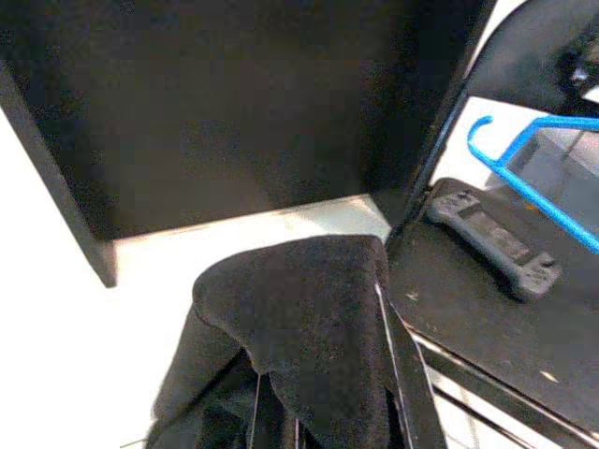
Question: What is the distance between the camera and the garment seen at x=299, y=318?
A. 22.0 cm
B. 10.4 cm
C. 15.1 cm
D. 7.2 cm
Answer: D

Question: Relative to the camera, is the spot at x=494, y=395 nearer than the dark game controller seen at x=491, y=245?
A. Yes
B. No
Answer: A

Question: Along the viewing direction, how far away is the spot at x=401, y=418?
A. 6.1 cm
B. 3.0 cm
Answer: A

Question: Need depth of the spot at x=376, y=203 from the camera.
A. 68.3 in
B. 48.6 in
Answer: B

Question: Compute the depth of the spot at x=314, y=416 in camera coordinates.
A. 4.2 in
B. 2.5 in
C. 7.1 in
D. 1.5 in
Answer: B

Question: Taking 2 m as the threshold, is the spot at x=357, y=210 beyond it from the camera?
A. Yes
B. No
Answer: B

